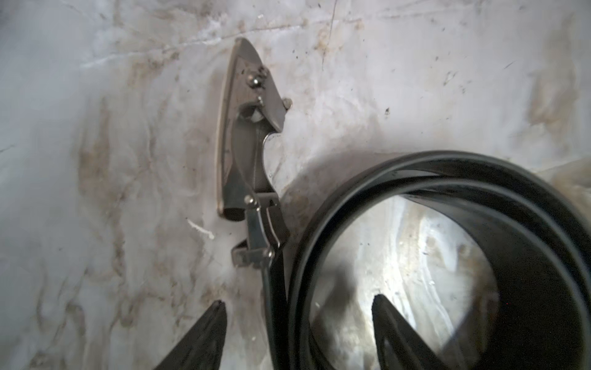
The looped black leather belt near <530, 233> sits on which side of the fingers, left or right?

Right.

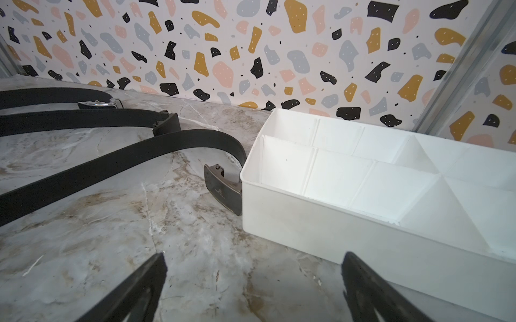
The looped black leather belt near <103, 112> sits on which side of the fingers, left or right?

Left.

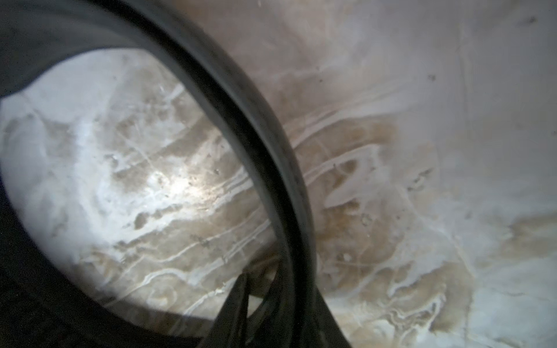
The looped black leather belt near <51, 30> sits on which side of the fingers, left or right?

Left.

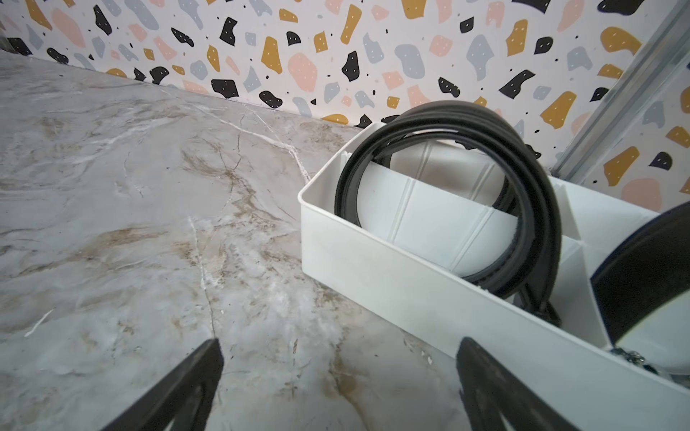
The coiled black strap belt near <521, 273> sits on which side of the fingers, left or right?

Right.

